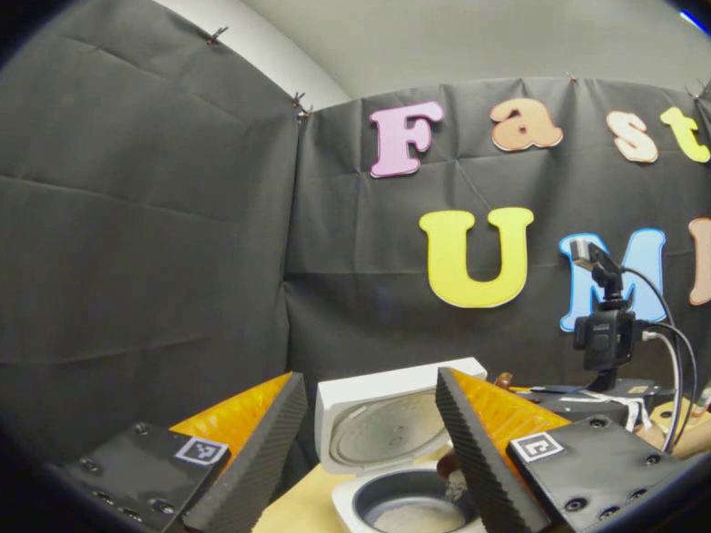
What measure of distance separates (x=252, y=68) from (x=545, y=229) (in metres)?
1.287

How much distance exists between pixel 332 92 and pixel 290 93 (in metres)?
1.449

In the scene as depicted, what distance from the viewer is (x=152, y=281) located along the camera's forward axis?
1.987 ft

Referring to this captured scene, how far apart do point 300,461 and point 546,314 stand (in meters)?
1.165

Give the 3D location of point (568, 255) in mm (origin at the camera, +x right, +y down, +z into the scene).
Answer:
(628, -25, 689)

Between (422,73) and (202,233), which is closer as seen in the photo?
(202,233)

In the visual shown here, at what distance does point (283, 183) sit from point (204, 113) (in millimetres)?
472

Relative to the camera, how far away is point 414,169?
0.982 metres

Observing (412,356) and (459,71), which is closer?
(412,356)

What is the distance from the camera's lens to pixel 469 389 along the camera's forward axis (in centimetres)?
12.3

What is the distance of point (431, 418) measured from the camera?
409 millimetres

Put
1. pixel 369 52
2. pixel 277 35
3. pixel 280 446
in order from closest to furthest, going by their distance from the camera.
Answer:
pixel 280 446 < pixel 277 35 < pixel 369 52

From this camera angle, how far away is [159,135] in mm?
586

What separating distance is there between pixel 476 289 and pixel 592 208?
0.480m

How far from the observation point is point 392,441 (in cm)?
40.2

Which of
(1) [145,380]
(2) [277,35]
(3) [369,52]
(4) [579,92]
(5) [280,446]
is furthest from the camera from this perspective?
(3) [369,52]

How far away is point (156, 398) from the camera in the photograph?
1.832ft

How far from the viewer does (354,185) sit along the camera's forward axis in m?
1.072

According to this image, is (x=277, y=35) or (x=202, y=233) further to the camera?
(x=277, y=35)

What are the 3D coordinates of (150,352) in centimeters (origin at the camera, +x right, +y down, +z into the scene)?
(-52.2, 25.9, 57.4)

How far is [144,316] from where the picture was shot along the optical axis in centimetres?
57.6

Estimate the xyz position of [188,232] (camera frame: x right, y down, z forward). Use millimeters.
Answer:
(-471, -99, 715)

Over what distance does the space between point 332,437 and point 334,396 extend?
0.327 ft
